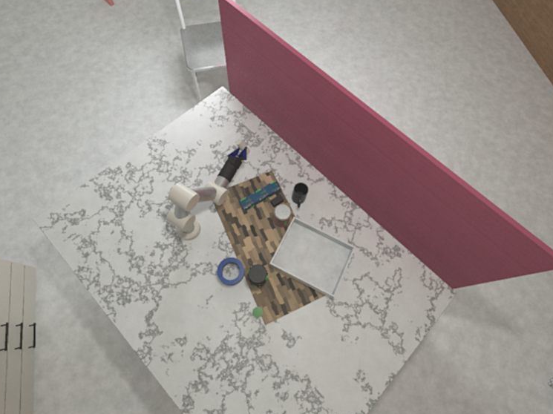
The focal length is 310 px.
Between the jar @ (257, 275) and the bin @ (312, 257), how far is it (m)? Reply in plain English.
They're about 0.29 meters apart.
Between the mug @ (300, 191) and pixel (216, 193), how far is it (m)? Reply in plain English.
They're about 0.41 meters apart.
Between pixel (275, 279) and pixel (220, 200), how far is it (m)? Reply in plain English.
They're about 0.41 meters apart.
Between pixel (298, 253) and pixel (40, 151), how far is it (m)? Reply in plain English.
They're about 2.19 meters apart.
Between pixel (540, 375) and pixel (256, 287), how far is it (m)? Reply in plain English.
They're about 1.99 meters apart.
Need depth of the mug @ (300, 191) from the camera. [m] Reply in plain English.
Its depth is about 1.47 meters.
